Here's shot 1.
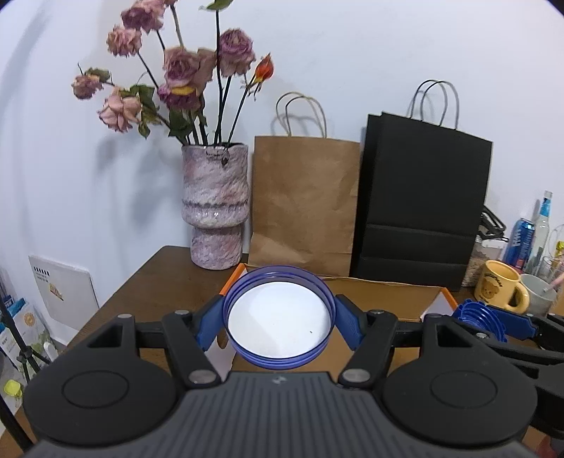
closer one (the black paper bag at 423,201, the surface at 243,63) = The surface at 243,63
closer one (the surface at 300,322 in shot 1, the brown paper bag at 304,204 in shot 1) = The surface at 300,322 in shot 1
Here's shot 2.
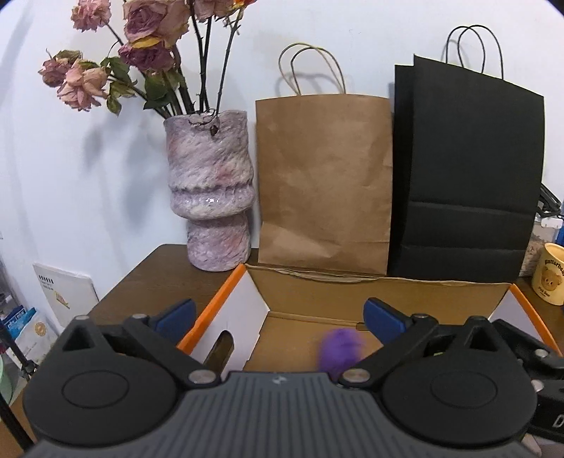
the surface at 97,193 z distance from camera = 52.1 centimeters
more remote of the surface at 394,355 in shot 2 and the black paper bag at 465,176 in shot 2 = The black paper bag at 465,176 in shot 2
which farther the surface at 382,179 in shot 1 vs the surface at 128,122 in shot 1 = The surface at 382,179 in shot 1
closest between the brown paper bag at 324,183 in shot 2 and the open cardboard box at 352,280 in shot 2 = The open cardboard box
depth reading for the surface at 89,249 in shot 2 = 59.9 centimeters
